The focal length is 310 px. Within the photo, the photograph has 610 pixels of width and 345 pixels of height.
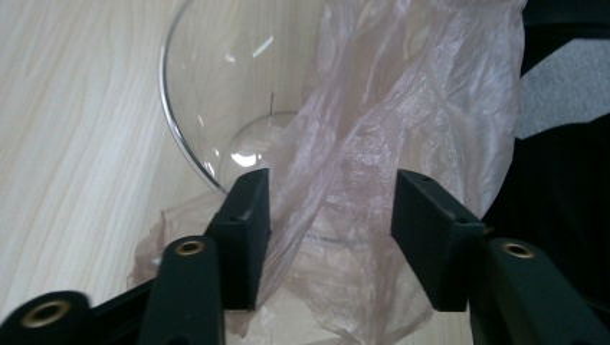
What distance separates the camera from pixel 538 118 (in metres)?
1.257

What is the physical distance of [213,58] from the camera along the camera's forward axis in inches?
12.84

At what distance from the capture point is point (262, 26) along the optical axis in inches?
13.84

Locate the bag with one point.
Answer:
(402, 108)

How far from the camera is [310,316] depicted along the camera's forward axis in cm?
25.3

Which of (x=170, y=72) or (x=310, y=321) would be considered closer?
(x=310, y=321)

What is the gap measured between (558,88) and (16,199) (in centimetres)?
175.6

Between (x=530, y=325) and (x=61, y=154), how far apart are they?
33.1cm

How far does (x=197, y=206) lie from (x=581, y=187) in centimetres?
40.0

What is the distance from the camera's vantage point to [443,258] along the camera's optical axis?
0.247 feet

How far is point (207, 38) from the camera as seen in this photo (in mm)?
332

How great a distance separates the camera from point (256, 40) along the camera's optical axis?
0.343 m

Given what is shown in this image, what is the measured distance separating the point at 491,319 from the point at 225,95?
0.296 m

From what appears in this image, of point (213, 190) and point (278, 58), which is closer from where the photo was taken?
point (213, 190)

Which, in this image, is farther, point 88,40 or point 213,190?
point 88,40

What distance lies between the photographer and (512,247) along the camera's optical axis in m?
0.068

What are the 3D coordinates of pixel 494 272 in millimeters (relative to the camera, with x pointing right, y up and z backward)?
(39, -20, -64)

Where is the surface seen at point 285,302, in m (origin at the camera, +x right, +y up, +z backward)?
(-0.016, -0.106, -0.254)
